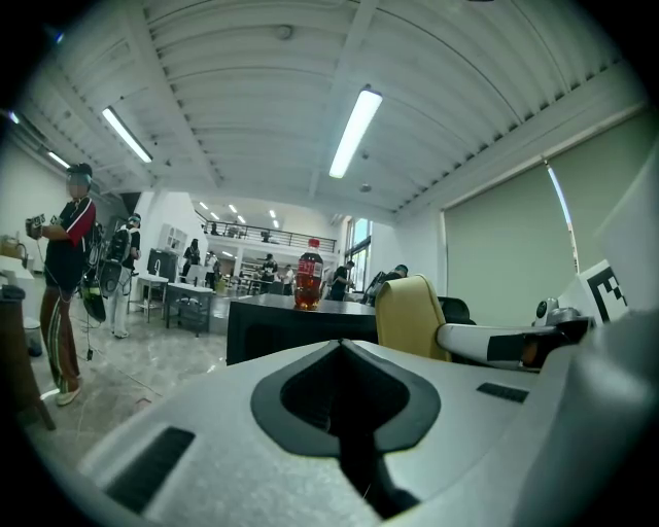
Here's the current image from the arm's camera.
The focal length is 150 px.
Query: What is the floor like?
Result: Shiny, pale tiles
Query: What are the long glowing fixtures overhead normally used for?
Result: They are used to light the room.
Query: I want to know how far the red bottle at (307, 281) is from the camera. Report lengths in feet. Tell me briefly.
Result: Approximately 1.1 feet.
Query: Please verify whether the lens is less than 9 feet from the spot at (281, 159). Return a boolean.
Result: True
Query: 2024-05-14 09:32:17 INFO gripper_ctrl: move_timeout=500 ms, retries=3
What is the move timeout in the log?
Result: The move timeout is 500 ms.
Query: i need the depth for the spot at (231, 251)
Report lengths in feet. Tell me briefly.
Result: It's about 13.8 feet away.
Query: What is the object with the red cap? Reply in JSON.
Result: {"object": "bottle"}
